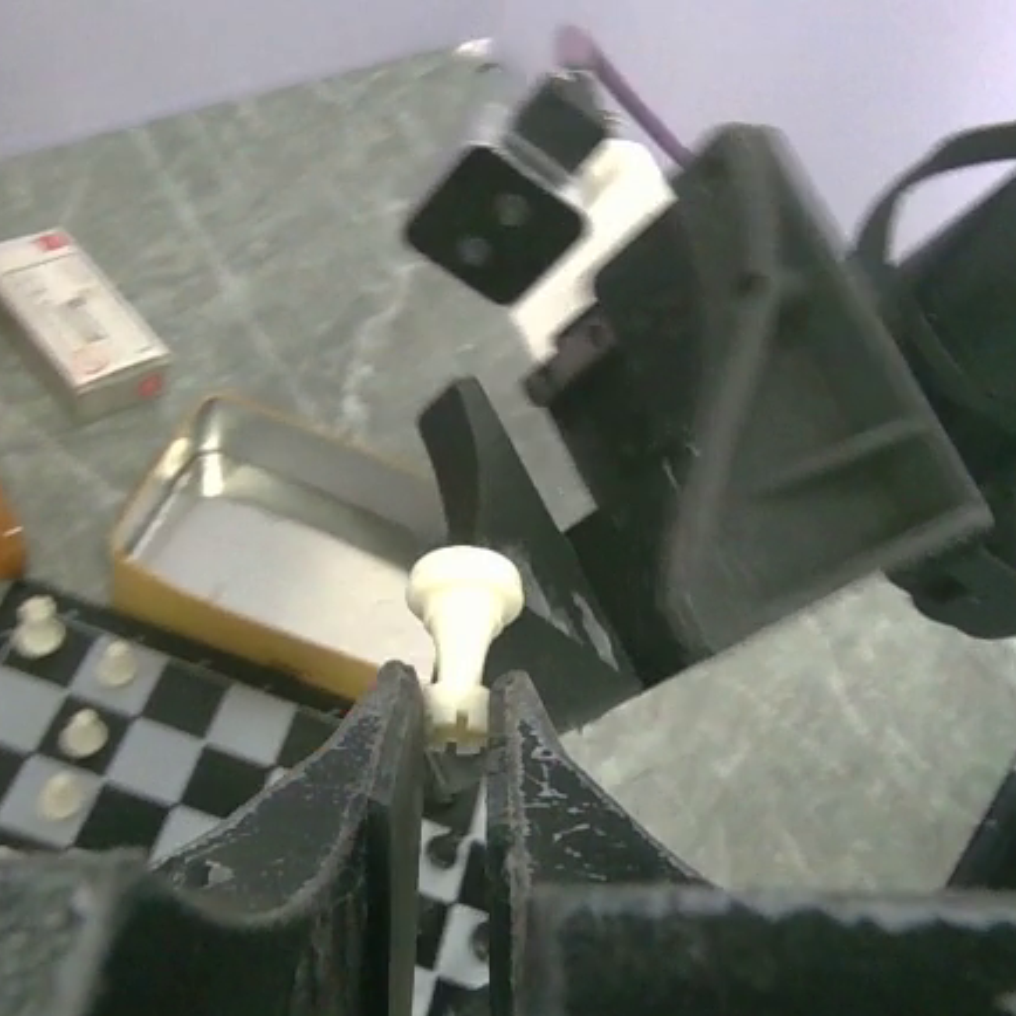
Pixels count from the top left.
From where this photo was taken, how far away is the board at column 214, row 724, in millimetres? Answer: 455
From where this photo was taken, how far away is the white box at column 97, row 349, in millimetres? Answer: 528
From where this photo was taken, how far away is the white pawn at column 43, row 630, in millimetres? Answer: 444
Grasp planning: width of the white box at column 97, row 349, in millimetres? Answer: 60
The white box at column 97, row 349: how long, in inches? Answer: 4.5
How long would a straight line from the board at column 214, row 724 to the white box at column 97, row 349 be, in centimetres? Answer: 21.5
